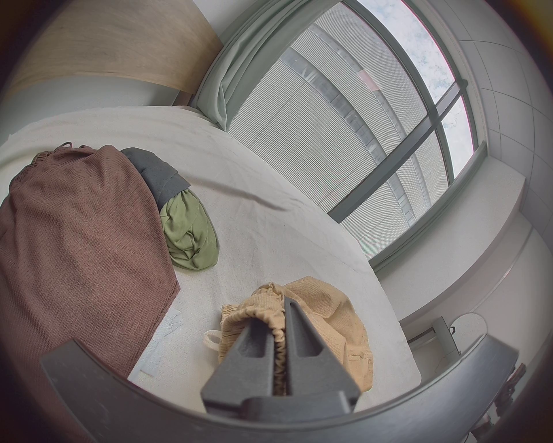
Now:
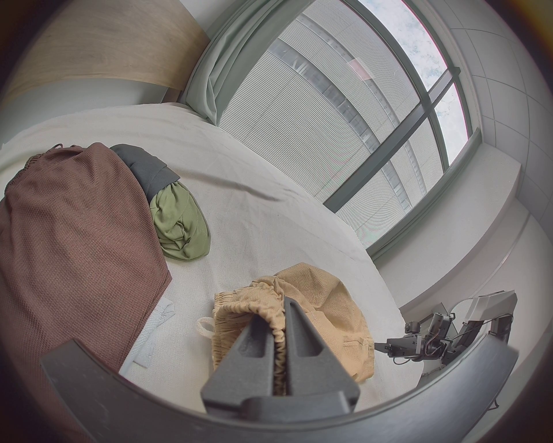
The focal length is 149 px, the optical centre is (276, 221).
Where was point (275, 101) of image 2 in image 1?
[285, 110]
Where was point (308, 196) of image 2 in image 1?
[313, 206]
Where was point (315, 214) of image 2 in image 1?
[320, 224]
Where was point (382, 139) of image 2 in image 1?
[388, 150]
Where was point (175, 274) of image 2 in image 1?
[183, 284]
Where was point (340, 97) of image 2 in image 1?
[347, 107]
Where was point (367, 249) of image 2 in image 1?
[369, 261]
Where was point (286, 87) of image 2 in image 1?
[296, 97]
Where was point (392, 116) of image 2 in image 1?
[399, 127]
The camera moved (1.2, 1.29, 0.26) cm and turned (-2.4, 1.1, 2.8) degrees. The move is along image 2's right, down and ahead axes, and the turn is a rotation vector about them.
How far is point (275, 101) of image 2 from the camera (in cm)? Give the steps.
Same point in image 1: (285, 110)
Lens distortion: too large to triangulate
Estimated depth: about 90.0 cm
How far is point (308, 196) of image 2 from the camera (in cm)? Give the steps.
Same point in image 1: (313, 206)
Lens distortion: small
Corrected for the turn = (313, 206) rotated by (2.4, -1.1, -2.8) degrees = (309, 198)
Parallax in y = 198 - 196 = 2 px, too small to triangulate
Estimated depth: about 112.9 cm
